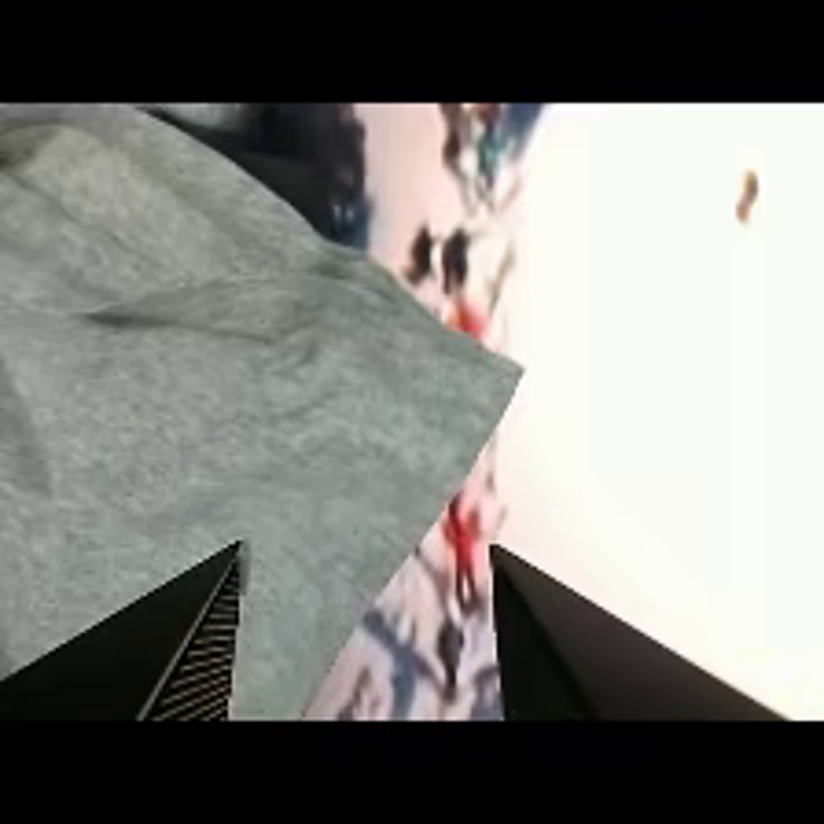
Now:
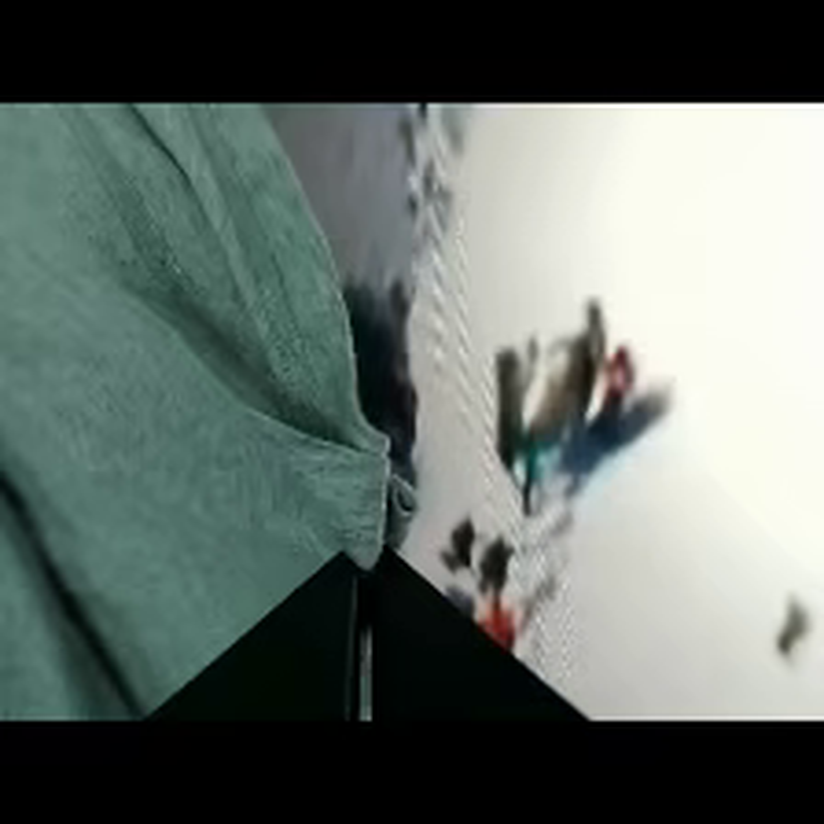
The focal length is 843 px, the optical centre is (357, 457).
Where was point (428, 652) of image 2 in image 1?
on the gripper
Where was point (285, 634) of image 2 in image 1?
on the gripper
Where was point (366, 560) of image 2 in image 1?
on the gripper
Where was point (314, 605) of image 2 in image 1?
on the gripper
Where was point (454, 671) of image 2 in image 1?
on the gripper
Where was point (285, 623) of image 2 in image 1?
on the gripper
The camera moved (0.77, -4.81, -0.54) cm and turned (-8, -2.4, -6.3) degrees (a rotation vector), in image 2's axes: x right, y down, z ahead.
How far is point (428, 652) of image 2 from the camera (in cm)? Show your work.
Same point in image 1: it moves with the camera, so can't triangulate
Depth by eye ≈ 11.7 cm
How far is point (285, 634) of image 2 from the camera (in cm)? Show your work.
Same point in image 1: it moves with the camera, so can't triangulate
Depth by eye ≈ 12.2 cm
